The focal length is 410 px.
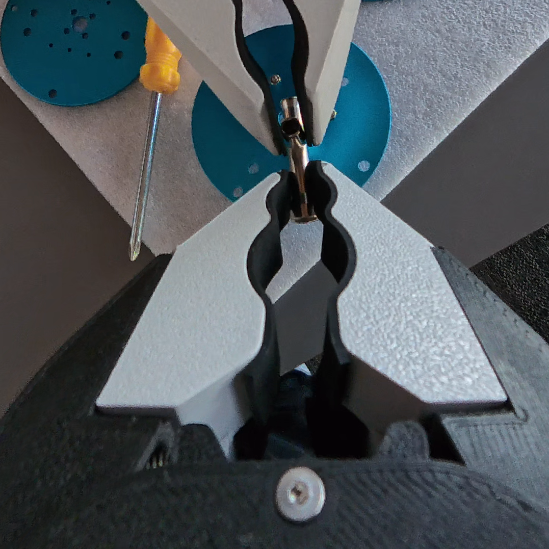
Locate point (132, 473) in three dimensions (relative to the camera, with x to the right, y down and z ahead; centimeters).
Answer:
(-1.7, 2.4, 5.9)

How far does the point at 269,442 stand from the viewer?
181 mm

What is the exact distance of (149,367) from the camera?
0.247 ft

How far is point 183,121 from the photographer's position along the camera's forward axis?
7.05 inches

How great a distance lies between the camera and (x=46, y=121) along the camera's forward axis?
0.630ft

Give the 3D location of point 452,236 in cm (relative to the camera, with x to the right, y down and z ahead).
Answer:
(7.4, -1.7, 16.3)

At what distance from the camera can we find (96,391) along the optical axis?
73 millimetres

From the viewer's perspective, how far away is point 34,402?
0.236ft

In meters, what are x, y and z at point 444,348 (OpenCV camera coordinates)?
(0.030, 0.012, 0.074)

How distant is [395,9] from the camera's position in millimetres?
161

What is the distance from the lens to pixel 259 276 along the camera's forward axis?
0.340 feet

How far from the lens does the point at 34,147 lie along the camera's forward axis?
195 millimetres
